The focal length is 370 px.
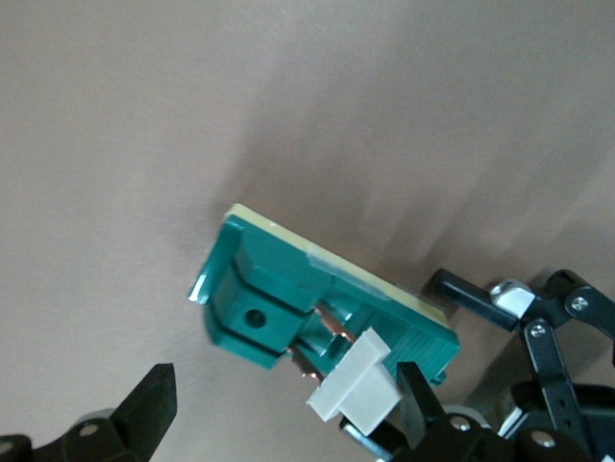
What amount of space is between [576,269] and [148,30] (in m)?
0.221

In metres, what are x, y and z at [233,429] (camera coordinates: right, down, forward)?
(-0.044, 0.115, 0.215)

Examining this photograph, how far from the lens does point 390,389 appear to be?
14.0 centimetres

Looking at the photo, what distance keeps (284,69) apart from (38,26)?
0.101 meters

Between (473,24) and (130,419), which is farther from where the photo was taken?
(473,24)

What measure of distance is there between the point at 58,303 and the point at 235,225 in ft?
0.373

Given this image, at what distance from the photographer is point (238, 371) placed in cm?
20.2

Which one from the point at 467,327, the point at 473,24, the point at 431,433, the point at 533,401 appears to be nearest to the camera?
the point at 431,433

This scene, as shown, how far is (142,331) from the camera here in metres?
0.195

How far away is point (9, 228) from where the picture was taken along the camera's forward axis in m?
0.178

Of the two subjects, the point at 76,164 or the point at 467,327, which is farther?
the point at 467,327

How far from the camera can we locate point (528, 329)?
162 mm

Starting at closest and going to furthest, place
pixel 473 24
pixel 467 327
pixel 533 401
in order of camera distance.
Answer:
pixel 473 24 < pixel 533 401 < pixel 467 327

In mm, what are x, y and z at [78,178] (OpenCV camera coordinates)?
(-107, -25, 170)

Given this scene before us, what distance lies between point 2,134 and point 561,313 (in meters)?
0.261

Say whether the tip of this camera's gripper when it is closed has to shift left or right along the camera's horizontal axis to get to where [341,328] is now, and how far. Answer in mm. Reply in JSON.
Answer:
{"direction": "right", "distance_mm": 24}

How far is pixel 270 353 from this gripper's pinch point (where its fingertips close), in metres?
0.022

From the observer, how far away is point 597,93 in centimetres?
15.3

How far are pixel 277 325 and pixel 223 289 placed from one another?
0.091ft

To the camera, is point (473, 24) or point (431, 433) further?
point (473, 24)

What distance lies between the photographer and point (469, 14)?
0.145 meters

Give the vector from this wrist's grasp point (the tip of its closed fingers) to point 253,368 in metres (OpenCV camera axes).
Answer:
(-0.020, 0.014, 0.037)

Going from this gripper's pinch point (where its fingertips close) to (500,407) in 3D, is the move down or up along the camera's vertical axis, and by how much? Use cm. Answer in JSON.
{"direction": "down", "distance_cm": 2.8}

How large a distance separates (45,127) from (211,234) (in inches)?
3.38

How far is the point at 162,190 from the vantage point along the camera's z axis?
17.1cm

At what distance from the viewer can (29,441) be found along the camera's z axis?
4.03 inches

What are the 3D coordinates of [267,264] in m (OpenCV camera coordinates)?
(-0.016, 0.012, 0.139)
